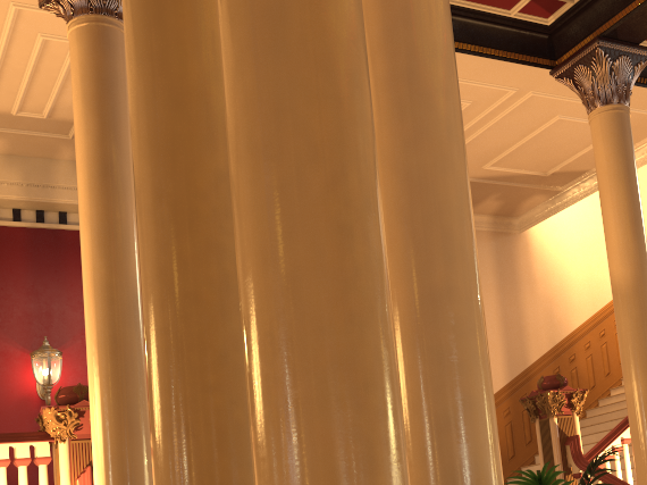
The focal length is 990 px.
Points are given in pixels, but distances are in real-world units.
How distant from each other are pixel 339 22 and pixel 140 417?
4068 mm

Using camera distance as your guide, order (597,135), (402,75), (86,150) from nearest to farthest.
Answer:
(402,75) → (86,150) → (597,135)

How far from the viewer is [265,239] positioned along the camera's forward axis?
7.38 ft

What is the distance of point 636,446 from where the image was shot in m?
7.70

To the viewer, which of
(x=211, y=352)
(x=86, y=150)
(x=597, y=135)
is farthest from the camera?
(x=597, y=135)

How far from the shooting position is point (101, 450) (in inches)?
233

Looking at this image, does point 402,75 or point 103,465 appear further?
point 103,465

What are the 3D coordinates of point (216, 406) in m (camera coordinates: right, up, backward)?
(-0.30, -0.47, -2.86)

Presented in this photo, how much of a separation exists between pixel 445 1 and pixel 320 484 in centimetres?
219

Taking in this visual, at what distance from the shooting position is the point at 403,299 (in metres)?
3.34

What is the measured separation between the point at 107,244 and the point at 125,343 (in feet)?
2.02

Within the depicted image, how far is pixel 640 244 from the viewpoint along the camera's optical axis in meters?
8.11

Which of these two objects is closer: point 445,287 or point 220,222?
point 220,222

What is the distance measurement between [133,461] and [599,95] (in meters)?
5.03

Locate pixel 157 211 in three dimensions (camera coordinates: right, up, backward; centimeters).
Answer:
(-48, 8, -306)

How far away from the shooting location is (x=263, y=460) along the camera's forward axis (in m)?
2.15

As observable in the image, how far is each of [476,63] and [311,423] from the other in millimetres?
7959

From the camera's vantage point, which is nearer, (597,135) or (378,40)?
(378,40)

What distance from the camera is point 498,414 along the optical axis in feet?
43.1

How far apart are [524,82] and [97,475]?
20.0ft

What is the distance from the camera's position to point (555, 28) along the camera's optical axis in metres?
8.76

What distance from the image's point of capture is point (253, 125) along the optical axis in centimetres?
233

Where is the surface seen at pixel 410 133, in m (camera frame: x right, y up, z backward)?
(0.30, 0.37, -3.48)
